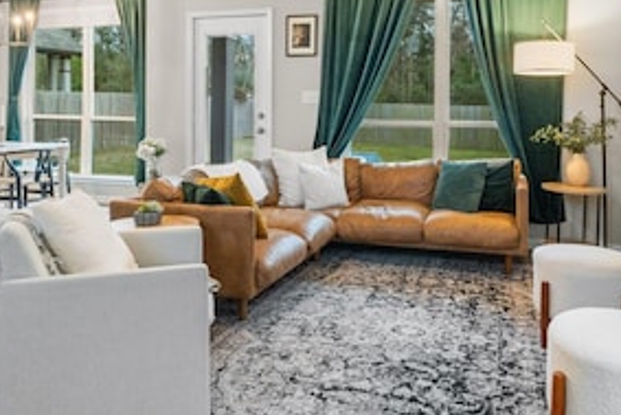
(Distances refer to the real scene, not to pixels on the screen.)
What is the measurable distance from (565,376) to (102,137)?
6.39 metres

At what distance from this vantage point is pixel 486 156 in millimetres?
5068

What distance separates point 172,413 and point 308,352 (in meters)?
0.89

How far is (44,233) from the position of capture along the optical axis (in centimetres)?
215

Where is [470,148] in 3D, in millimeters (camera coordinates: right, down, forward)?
(1431, -555, 5095)

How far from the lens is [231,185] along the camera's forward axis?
351 cm

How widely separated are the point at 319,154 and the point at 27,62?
4.51m

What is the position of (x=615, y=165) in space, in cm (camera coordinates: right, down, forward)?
(244, -36, 455)

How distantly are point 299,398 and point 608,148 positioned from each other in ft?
11.3

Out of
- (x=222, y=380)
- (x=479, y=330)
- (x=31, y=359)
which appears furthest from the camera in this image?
(x=479, y=330)

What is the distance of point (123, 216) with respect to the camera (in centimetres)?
339

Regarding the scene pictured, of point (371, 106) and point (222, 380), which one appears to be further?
point (371, 106)

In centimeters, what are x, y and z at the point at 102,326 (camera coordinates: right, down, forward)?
(-66, 36, 197)

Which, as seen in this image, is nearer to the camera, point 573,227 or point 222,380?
point 222,380

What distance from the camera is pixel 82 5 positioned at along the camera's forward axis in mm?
6771

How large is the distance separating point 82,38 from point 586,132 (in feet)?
18.9

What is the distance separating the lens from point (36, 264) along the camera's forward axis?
198 cm

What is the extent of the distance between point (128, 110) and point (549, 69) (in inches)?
191

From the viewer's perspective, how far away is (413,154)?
5.31 metres

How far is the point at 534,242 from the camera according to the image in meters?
4.86

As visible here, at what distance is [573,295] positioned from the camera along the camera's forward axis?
109 inches

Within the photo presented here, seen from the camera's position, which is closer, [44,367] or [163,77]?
[44,367]

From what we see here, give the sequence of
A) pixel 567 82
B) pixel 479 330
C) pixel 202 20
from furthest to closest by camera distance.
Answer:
pixel 202 20 > pixel 567 82 > pixel 479 330
